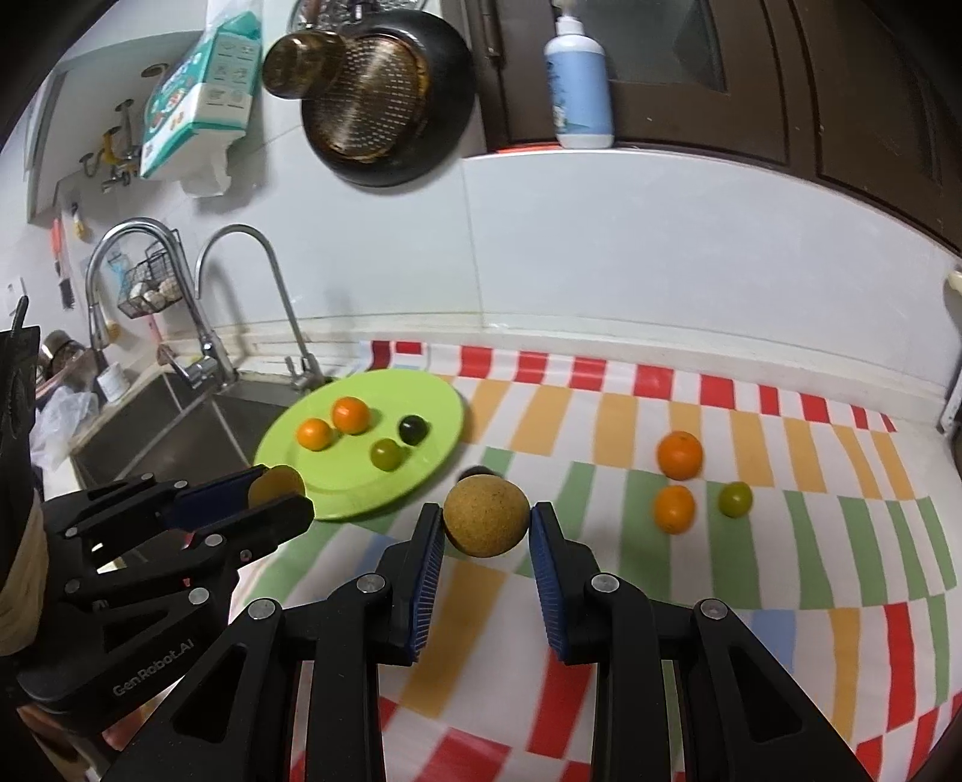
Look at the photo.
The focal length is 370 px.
A helper must lay a rope straight from the camera to one object. Which requires the shortest rope, the yellow-brown round fruit at pixel x=486, y=523 or the green fruit at pixel x=736, y=498?
The yellow-brown round fruit.

If you edit the photo so the green fruit at pixel x=736, y=498 and the yellow-brown round fruit at pixel x=486, y=523 trade places, would the yellow-brown round fruit at pixel x=486, y=523 then be on the left or right of the green fruit at pixel x=736, y=498?
Right.

If a hand at the photo's centre retreats from the green fruit at pixel x=736, y=498, does it go right or left?
Left.

Which direction should the yellow-brown round fruit at pixel x=486, y=523 be pushed, toward the camera or away from the camera, so it ends up the same distance from the lens as the green fruit at pixel x=736, y=498?
Away from the camera.

